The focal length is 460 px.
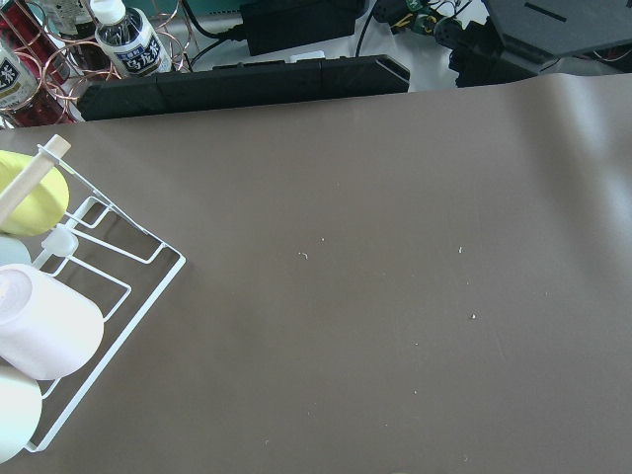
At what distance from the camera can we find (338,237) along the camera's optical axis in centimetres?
49.5

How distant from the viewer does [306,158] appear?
52.6cm

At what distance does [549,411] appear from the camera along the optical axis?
435 mm

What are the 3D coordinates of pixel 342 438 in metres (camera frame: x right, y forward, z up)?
(0.024, 0.430, -0.187)

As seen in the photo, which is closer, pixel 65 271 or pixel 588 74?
pixel 65 271

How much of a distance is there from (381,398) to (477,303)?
137 mm

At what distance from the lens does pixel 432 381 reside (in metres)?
0.445

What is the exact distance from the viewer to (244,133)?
53.9cm

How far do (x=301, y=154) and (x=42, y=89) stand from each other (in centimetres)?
33.9

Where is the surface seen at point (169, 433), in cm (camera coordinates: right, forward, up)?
(-13.9, 43.4, -18.3)

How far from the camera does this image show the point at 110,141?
53.8 centimetres

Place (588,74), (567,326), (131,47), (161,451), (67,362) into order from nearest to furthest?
(67,362) < (161,451) < (567,326) < (131,47) < (588,74)

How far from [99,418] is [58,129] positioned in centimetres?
33.4

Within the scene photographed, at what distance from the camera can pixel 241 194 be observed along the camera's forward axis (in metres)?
0.514

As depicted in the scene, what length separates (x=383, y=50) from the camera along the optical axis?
2.297 ft

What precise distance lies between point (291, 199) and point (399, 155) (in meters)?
0.134

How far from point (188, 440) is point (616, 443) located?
400 millimetres

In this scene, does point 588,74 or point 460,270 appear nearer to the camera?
point 460,270

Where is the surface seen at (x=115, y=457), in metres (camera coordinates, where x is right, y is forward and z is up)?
(-0.188, 0.427, -0.204)

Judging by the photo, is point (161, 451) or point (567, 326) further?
point (567, 326)

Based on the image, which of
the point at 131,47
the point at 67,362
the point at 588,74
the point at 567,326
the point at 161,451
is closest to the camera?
the point at 67,362

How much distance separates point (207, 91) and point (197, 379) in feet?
1.045

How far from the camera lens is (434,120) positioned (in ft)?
1.768
